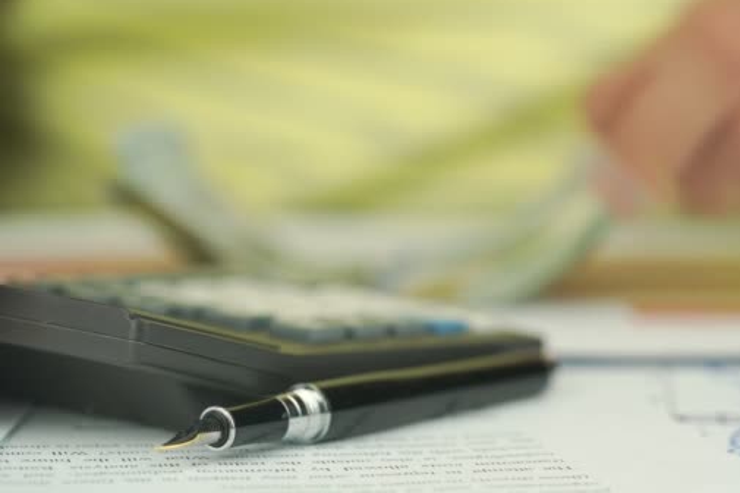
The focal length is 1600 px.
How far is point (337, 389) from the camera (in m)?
0.430
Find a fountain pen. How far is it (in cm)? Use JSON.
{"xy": [370, 402], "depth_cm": 43.8}
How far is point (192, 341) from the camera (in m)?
0.425
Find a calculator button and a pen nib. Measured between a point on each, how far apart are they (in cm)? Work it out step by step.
Calculator button: pixel (308, 330), depth ≈ 45.2 cm
Pen nib: pixel (194, 436), depth ≈ 39.6 cm
Offset in the image plane ≈ 3.3 cm
Depth offset = 45.2 - 39.6 = 5.6 cm
Total distance = √(offset in the image plane² + depth offset²) = √(3.3² + 5.6²) = 6.5 cm
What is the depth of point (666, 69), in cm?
65.8
